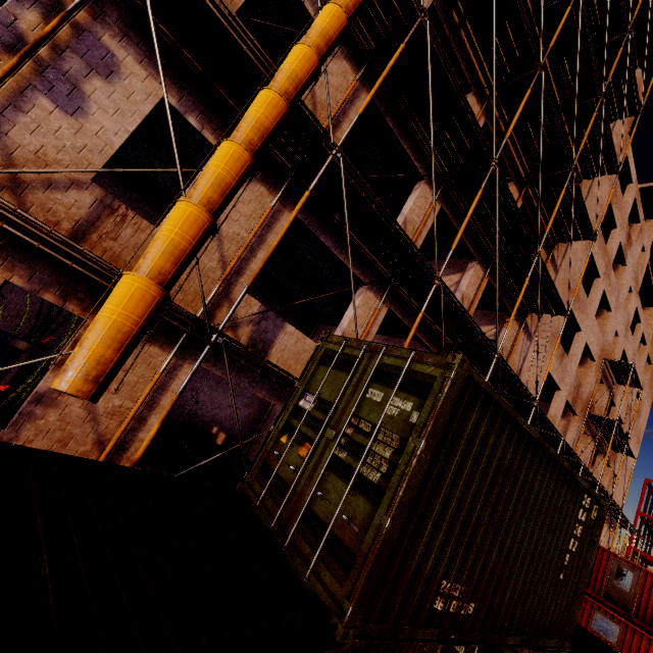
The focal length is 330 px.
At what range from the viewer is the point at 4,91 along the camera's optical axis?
4688 millimetres

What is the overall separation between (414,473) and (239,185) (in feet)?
12.0

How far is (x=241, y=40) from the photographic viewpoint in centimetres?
497

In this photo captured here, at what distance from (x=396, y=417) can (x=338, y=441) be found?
778 mm

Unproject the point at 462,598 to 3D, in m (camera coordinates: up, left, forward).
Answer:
(-3.06, -1.53, 3.67)

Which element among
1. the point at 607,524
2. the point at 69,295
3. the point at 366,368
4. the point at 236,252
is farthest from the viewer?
the point at 607,524

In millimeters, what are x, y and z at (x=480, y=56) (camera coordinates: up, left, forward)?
(8802, -5008, 10648)

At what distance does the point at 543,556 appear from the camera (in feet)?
15.6

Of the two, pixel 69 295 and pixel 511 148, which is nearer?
pixel 69 295

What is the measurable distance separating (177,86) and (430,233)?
9.86m

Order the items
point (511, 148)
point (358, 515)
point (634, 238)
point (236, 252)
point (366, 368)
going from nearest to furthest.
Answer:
point (358, 515) < point (366, 368) < point (236, 252) < point (511, 148) < point (634, 238)

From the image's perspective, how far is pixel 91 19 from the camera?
5152 mm

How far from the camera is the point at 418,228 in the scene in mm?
9859

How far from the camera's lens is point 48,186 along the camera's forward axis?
507 cm

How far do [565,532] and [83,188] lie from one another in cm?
960

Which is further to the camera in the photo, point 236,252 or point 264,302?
point 264,302

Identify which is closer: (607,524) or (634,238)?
(634,238)

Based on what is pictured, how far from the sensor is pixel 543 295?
43.2 ft

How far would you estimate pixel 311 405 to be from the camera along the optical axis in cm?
447

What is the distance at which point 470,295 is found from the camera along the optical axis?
12.3 meters

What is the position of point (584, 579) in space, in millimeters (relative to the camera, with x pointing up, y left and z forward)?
(-4577, -4670, 5918)

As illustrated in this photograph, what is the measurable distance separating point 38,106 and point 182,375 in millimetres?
4811

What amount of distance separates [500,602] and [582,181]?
1966cm
